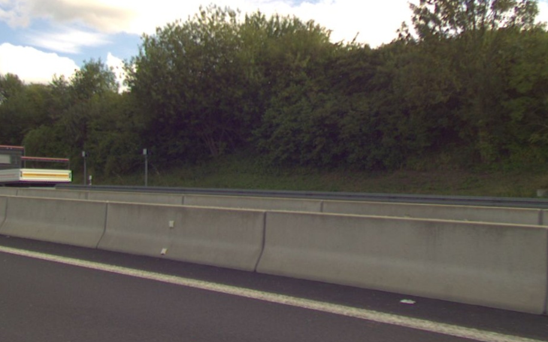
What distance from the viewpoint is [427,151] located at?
30124 millimetres

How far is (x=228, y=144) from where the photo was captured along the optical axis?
126ft

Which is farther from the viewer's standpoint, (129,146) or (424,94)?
(129,146)

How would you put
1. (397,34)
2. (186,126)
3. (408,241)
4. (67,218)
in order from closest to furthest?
1. (408,241)
2. (67,218)
3. (397,34)
4. (186,126)

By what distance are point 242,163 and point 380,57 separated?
9913 mm

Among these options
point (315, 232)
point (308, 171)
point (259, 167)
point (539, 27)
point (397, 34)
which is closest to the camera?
point (315, 232)

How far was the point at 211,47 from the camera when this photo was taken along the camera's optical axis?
36.2m

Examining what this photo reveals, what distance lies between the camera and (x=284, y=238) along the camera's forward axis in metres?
7.79

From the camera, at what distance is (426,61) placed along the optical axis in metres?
25.5

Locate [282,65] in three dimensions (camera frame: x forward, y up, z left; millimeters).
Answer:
(36218, 6253, -455)

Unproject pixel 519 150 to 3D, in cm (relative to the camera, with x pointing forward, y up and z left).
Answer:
(2693, 88, -1071)

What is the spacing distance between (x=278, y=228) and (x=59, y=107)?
46362 mm

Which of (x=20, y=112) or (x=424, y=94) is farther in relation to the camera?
(x=20, y=112)

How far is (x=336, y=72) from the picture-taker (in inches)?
1329

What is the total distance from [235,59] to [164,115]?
206 inches

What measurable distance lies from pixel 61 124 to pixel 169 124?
1354 centimetres

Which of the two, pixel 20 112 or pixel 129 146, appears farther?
pixel 20 112

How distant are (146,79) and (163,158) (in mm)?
6832

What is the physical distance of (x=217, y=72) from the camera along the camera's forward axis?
116 ft

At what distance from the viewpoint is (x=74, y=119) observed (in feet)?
150

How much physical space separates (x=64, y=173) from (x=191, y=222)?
11588 mm

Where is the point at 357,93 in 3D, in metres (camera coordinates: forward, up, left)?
(32.56, 4.10, -4.46)

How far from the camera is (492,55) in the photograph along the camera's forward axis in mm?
27185
